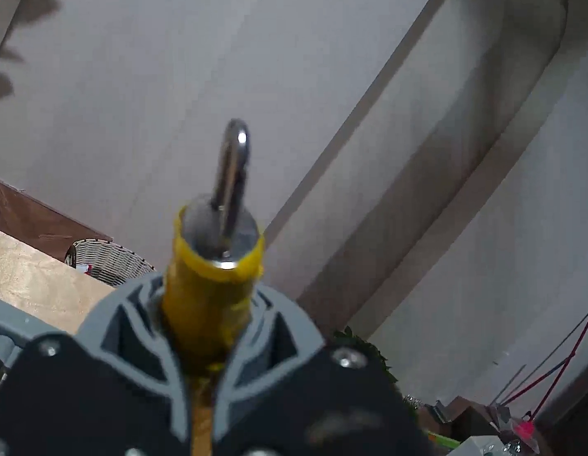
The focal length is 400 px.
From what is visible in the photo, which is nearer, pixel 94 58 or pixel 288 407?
pixel 288 407

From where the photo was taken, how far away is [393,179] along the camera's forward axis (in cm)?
190.8

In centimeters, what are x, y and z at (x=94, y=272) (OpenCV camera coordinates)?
(-60.4, 15.5, 117.3)

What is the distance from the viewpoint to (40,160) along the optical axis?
4.838ft

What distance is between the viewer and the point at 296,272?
79.86 inches

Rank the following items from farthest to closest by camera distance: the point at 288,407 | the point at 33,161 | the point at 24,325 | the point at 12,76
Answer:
the point at 33,161
the point at 12,76
the point at 24,325
the point at 288,407

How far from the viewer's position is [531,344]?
2764 mm

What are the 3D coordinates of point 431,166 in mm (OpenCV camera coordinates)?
(635, -270, 1926)

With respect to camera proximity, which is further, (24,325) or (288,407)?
(24,325)

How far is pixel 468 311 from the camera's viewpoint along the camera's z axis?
2.13 metres

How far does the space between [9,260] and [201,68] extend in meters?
1.31

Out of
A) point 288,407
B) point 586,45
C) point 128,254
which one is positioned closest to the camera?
point 288,407

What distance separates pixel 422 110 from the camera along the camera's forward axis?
70.36 inches

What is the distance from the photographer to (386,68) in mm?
1656

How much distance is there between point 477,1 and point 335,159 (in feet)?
2.93

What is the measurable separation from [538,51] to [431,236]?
97.8 centimetres

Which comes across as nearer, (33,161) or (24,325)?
(24,325)

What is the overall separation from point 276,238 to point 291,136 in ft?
1.88

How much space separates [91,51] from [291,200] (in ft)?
3.47

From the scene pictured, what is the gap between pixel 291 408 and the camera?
0.08m

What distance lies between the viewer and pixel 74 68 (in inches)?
52.76

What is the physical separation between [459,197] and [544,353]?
163.5 centimetres

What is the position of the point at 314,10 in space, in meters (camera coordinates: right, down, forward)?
(0.093, -0.729, 1.293)
